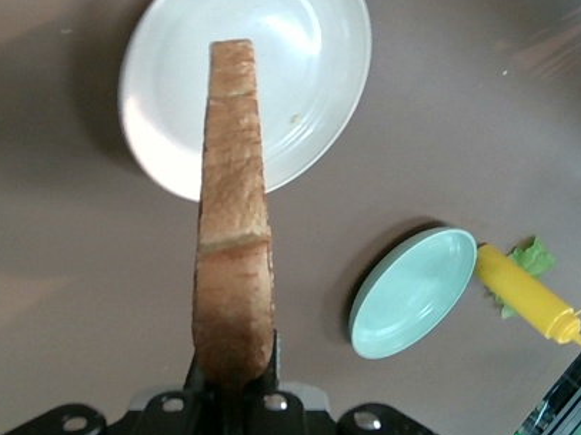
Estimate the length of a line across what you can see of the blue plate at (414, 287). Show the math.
True size ≈ 20.0 cm
Opposite edges: (354, 346), (468, 233)
Size in the image = √((468 − 354)² + (346 − 233)²) = 161 px
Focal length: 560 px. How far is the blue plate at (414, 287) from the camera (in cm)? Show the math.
Depth = focal length × true size / size in the image = 560 × 20.0 / 161 = 69.6 cm
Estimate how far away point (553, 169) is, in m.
0.789
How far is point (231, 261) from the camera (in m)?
0.136
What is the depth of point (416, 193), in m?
0.628
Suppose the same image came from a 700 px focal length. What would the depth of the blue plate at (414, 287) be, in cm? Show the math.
Depth = focal length × true size / size in the image = 700 × 20.0 / 161 = 87.0 cm
